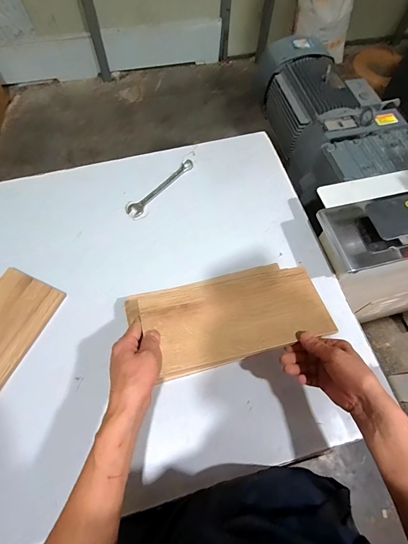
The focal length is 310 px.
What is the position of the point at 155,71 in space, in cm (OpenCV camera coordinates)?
(-37.2, -153.3, 235.9)

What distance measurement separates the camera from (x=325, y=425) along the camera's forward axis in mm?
520

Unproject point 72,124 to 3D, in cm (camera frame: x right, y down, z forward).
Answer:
(-91.4, -102.6, 214.8)

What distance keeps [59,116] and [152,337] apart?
227.8cm

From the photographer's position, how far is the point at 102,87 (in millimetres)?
2367

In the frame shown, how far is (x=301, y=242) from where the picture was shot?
66.3 centimetres

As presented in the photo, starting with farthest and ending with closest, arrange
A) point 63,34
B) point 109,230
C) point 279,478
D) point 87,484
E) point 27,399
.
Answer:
point 63,34 → point 109,230 → point 27,399 → point 279,478 → point 87,484

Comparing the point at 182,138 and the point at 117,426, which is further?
the point at 182,138

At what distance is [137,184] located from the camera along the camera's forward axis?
0.731 m

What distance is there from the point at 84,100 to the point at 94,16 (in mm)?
517

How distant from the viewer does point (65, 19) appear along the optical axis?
6.739 feet

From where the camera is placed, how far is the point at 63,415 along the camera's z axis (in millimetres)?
537

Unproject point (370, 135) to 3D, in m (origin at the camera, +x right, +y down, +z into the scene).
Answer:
(0.393, -0.322, 0.727)

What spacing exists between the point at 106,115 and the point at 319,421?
234.2 cm

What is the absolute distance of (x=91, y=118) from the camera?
2.184 m

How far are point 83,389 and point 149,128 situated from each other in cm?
206.6

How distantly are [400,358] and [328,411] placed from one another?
1.154 meters

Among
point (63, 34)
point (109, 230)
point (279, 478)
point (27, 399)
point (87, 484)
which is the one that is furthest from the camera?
point (63, 34)

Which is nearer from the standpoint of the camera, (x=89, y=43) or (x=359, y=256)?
(x=359, y=256)

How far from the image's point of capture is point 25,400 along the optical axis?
21.25 inches

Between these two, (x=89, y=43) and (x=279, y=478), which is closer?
(x=279, y=478)

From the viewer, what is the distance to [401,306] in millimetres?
1164

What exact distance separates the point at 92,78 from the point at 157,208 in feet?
7.403
